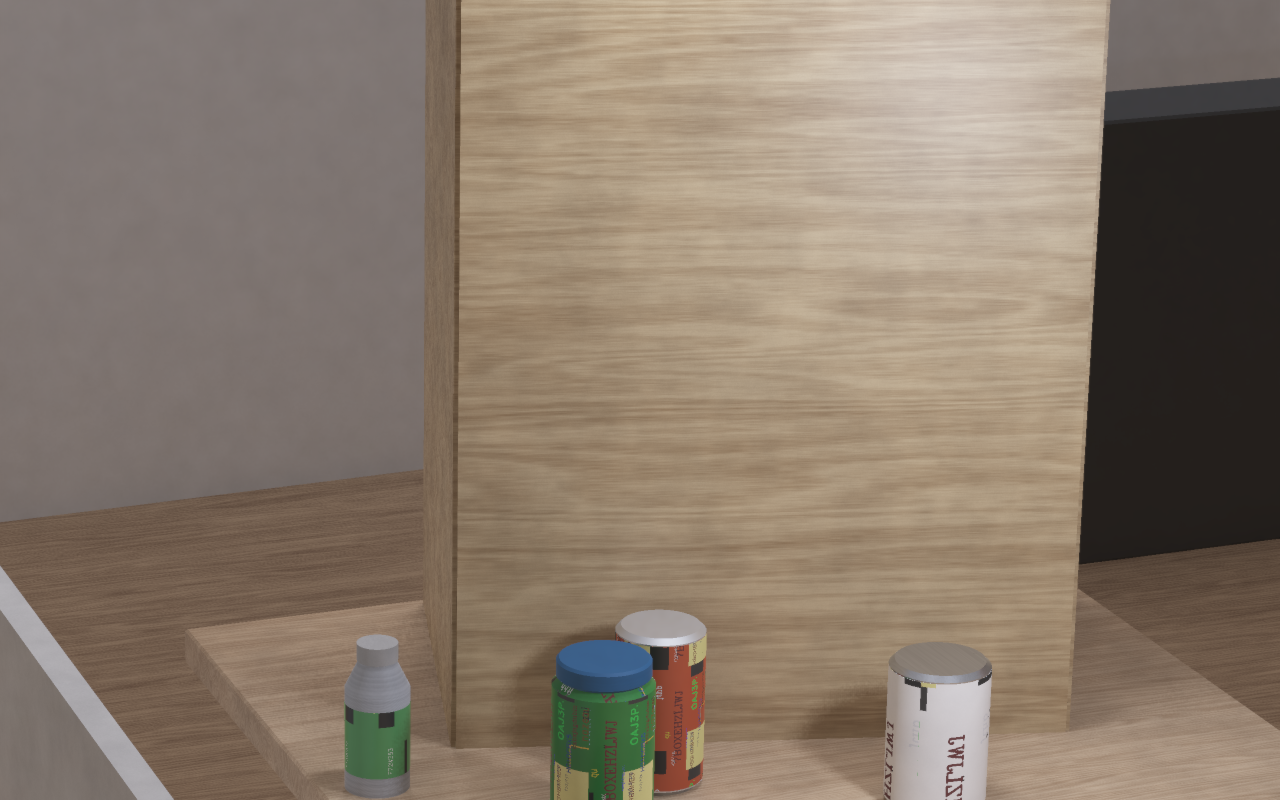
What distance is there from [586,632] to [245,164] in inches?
103.79

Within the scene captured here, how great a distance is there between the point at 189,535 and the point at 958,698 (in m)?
2.759

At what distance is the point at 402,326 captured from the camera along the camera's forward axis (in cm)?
576.1

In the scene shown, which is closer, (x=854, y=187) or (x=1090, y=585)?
(x=854, y=187)

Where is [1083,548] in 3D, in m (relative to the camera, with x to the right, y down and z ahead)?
(0.592, 0.198, 5.512)

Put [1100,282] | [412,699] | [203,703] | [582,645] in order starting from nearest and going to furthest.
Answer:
1. [582,645]
2. [412,699]
3. [203,703]
4. [1100,282]

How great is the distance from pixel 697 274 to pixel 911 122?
0.617ft

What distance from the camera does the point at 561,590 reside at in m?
3.036

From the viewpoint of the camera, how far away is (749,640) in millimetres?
3066

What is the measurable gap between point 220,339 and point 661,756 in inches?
108.68

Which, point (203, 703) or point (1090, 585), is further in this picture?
point (1090, 585)

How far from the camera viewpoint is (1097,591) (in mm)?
5426

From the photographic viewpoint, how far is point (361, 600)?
534.0cm

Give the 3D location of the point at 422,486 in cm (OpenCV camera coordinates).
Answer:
(-30.4, 12.1, 576.9)

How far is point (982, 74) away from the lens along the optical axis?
2952mm

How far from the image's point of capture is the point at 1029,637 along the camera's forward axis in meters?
3.092

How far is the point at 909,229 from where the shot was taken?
2.981m
